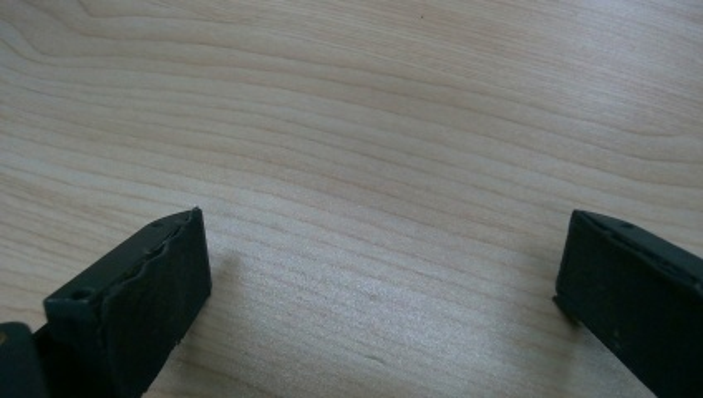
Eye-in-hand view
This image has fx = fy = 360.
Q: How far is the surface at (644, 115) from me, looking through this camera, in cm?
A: 12.1 cm
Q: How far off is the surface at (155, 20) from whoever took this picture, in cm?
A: 14.5 cm
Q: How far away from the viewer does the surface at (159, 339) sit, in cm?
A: 6.6 cm
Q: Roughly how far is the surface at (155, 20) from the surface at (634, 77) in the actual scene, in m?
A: 0.185 m
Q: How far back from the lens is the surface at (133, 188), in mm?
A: 111 mm
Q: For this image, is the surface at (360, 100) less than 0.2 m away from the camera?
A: Yes
